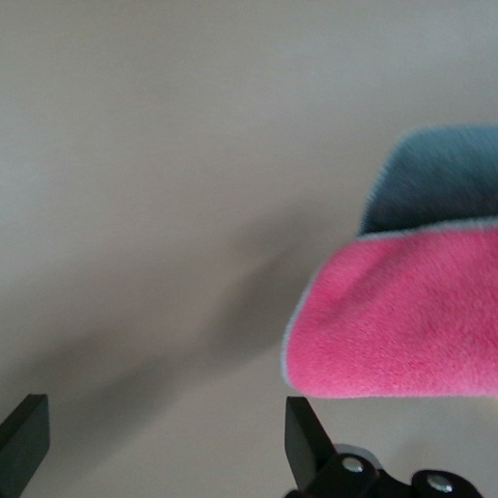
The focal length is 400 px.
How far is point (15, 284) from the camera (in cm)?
31.3
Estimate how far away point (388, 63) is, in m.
0.51
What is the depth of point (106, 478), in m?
0.35
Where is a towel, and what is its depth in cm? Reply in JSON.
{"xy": [419, 311], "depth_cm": 21.5}
